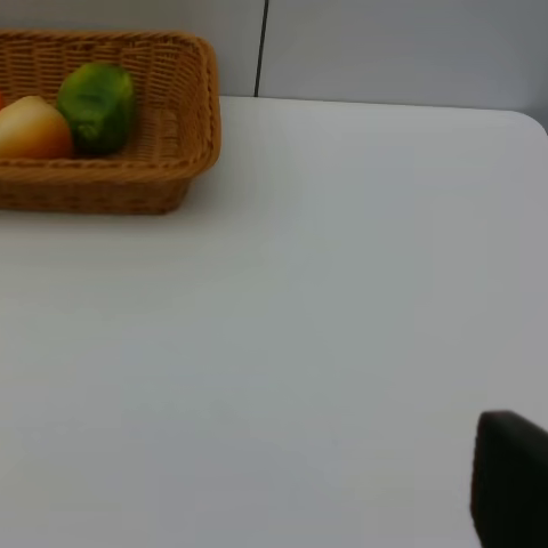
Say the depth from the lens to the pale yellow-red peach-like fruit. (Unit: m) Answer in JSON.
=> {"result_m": 0.520}
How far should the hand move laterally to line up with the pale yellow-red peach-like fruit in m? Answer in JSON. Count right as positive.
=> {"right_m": -0.128}
